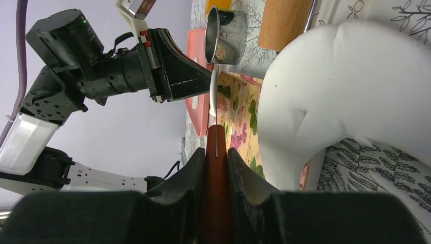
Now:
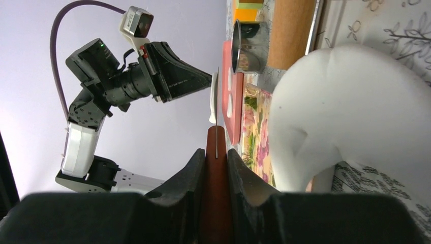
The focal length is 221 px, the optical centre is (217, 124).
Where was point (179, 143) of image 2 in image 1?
[136, 136]
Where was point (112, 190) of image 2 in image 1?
[60, 189]
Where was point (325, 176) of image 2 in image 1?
[316, 158]
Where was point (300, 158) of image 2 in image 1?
[298, 139]
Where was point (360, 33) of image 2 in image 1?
[362, 13]
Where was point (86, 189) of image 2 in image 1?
[28, 189]
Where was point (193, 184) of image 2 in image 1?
on the gripper
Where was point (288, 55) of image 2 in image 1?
[283, 35]
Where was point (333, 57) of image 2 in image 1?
[342, 32]
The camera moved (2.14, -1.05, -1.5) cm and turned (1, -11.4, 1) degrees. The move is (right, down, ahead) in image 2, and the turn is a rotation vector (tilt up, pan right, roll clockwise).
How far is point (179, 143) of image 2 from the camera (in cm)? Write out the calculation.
Match in image 1: (136, 136)
Lens distortion: small
With the camera's turn undone = (136, 136) rotated by (-1, 11.4, -1) degrees = (183, 140)
Parallax in x = 183 - 179 = 4 px, too small to triangulate
Depth ≈ 95.1 cm
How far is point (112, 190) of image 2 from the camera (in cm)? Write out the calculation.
Match in image 1: (60, 189)
Lens distortion: small
With the camera's turn undone = (60, 189) rotated by (-1, 11.4, -1) degrees = (119, 188)
Parallax in x = 119 - 112 = 7 px, too small to triangulate
Depth ≈ 56.2 cm
